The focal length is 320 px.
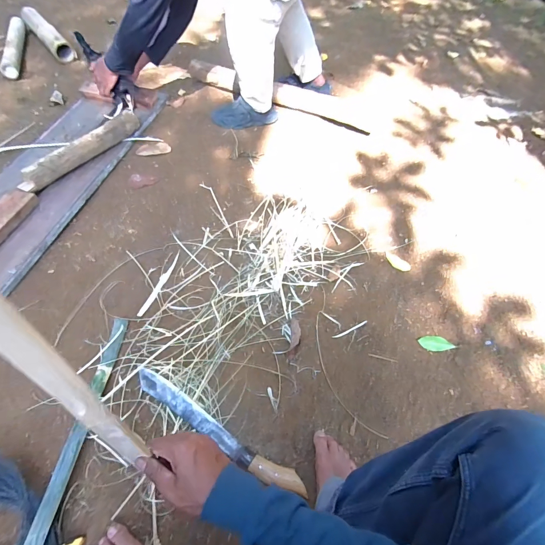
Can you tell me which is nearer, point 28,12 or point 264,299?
point 264,299

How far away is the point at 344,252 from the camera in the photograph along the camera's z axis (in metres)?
0.98

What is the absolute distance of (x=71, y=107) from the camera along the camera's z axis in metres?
1.32

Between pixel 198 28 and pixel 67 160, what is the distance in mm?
1191

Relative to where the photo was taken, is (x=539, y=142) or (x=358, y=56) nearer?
(x=539, y=142)

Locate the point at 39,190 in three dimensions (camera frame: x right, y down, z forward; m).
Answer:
(-0.734, -0.258, 1.020)

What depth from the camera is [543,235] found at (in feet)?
3.61

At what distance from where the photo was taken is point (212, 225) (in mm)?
1023

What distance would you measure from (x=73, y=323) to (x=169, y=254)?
301mm

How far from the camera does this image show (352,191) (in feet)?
3.81

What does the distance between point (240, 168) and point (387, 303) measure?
0.70 metres

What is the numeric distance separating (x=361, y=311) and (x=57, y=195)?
3.266 feet

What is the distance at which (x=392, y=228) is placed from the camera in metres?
1.06

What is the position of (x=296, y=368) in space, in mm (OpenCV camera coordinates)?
(58, 230, 781)

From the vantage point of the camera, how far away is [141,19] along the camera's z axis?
3.229ft

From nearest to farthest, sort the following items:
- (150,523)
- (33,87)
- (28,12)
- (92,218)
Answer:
(150,523) → (92,218) → (33,87) → (28,12)

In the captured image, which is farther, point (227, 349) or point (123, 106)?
point (123, 106)

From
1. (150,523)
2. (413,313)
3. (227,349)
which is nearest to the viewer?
(150,523)

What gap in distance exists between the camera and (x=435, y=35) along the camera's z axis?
2.06m

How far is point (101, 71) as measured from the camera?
115.5 centimetres

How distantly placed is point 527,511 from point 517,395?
568 millimetres

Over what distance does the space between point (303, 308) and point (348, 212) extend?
403mm

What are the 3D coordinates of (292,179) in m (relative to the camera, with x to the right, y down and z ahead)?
(0.070, -0.331, 1.157)
